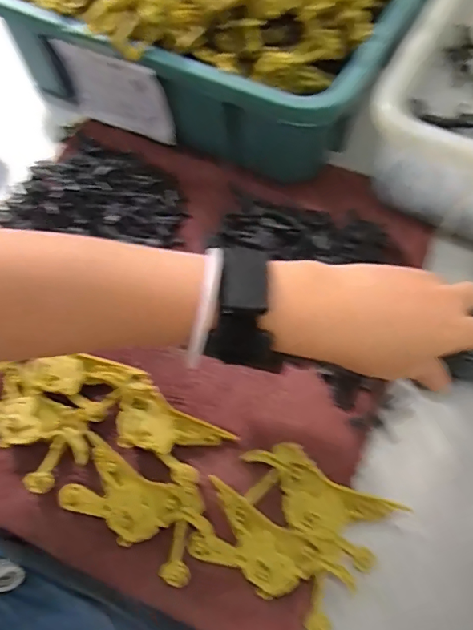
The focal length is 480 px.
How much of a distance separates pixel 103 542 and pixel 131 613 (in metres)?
0.207

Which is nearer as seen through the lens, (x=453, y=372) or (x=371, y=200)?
(x=453, y=372)

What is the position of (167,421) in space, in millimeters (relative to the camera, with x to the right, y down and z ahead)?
(-48, 74, 332)

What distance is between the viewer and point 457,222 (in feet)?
1.292

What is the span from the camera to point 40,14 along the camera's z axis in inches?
16.21

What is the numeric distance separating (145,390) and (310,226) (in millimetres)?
183

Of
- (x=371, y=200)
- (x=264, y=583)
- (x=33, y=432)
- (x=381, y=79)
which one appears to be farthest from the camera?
(x=371, y=200)

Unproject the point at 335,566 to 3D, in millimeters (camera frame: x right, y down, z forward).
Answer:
(60, 154, 287)

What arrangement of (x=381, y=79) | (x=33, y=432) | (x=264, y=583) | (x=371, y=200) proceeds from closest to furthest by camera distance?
(x=264, y=583), (x=33, y=432), (x=381, y=79), (x=371, y=200)

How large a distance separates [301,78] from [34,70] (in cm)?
27.6

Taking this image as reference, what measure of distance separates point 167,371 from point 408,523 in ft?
0.643

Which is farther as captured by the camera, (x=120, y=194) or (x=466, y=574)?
(x=120, y=194)

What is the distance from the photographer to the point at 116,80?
0.436 m

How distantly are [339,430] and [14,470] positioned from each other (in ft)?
0.750

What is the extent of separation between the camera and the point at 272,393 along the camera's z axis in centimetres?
35.0

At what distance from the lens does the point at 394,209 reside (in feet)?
1.357

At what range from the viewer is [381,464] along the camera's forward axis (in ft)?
1.084

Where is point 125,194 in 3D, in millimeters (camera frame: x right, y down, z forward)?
(-96, -103, 416)

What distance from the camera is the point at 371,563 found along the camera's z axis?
0.296m

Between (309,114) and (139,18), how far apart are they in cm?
14.5

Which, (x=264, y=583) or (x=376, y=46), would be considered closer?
(x=264, y=583)

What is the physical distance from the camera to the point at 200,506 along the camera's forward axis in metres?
0.302

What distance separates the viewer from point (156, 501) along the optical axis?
30.5 cm
